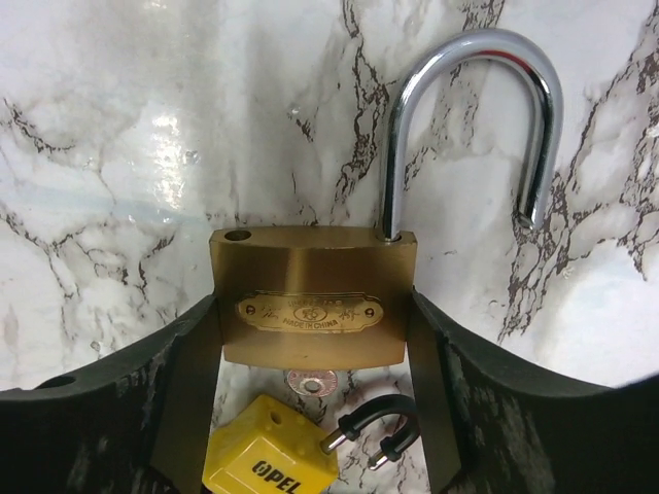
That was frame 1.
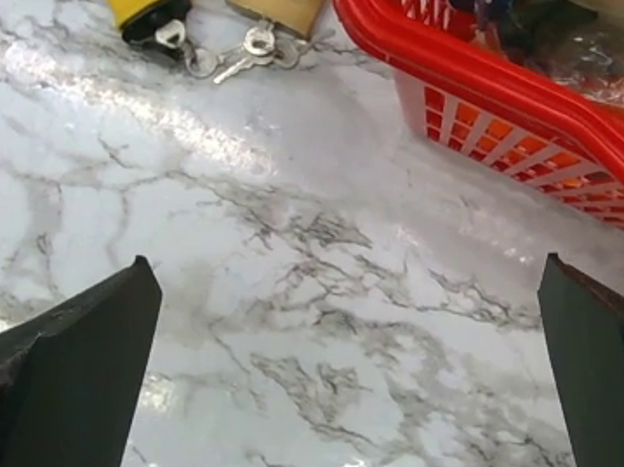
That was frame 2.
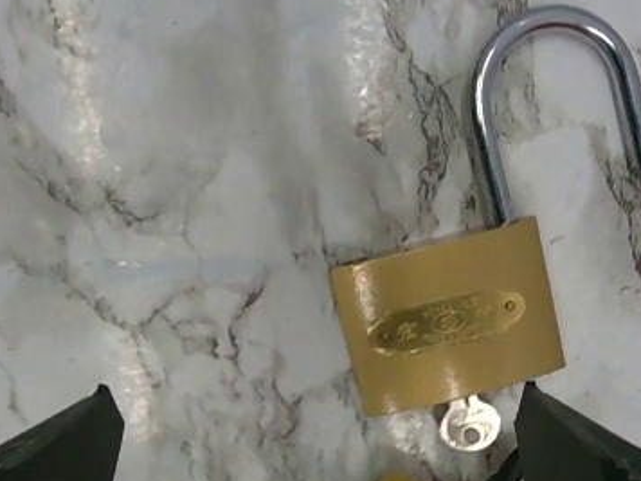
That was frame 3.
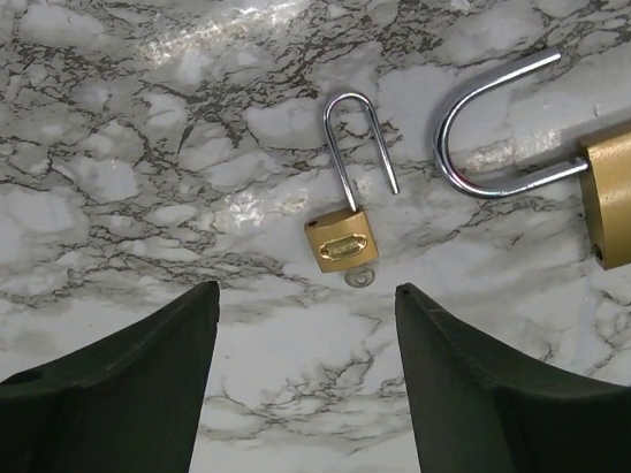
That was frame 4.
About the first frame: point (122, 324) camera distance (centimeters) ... 15.6
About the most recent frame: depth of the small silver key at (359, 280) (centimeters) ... 23.8
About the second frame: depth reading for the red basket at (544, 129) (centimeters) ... 19.6
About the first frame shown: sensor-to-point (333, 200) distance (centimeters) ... 13.5
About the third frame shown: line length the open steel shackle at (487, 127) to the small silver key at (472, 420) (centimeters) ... 9.5
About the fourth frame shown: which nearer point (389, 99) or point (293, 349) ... point (389, 99)
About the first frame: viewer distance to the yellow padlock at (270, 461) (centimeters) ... 15.6
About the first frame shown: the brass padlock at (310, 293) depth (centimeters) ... 12.9
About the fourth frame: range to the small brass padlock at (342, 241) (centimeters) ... 21.4
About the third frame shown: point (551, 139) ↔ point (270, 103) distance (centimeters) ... 9.0
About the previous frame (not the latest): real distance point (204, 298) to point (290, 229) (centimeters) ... 3.7
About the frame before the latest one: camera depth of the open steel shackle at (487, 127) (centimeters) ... 22.5
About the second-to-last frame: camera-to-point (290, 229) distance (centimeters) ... 23.3
